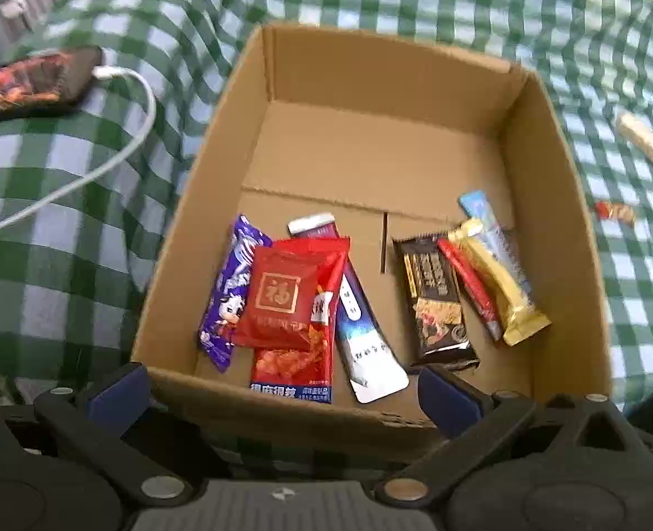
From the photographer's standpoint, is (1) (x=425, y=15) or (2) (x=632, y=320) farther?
(1) (x=425, y=15)

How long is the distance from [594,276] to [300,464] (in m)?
0.268

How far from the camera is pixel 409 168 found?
39.8 centimetres

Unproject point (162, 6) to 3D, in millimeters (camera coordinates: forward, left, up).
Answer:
(361, 172, 284)

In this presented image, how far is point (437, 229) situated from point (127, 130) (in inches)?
11.06

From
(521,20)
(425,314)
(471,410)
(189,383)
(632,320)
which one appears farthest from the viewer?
(521,20)

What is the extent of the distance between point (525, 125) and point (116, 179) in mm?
377

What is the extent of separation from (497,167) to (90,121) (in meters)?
0.388

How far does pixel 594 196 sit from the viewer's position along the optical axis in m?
0.436

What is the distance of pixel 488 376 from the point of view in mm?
300

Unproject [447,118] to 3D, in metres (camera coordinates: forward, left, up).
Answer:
(0.419, -0.135, 0.159)

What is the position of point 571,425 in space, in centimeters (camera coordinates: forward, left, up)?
(7.7, -5.7, -3.6)

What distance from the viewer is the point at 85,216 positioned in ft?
0.816

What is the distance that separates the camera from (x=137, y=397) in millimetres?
117

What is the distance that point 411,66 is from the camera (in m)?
0.371

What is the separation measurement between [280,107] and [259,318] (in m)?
0.250

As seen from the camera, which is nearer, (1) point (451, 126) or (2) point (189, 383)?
(2) point (189, 383)

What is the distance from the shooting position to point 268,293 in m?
0.295

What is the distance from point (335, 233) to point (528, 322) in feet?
0.573

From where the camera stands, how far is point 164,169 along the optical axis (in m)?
0.373

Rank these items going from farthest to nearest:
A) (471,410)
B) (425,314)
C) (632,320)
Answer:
(632,320)
(425,314)
(471,410)

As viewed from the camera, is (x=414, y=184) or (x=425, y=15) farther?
(x=425, y=15)

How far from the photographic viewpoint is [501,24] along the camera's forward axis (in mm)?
541
